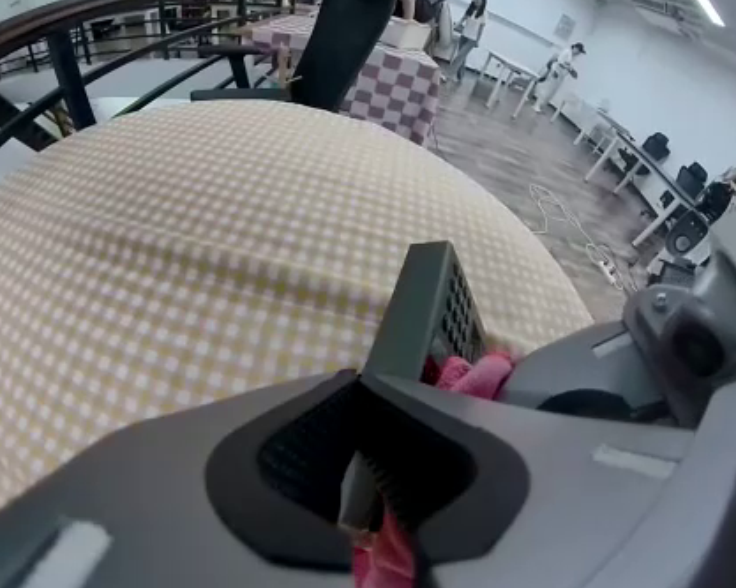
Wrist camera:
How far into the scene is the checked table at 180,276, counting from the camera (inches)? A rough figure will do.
around 9 in
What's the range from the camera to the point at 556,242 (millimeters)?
around 1996 mm
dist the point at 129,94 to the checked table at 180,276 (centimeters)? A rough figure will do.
around 451 cm
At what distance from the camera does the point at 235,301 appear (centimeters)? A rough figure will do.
around 25 cm
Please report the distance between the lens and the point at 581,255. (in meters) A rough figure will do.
around 2.02 m
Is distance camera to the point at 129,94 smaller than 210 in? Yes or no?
yes
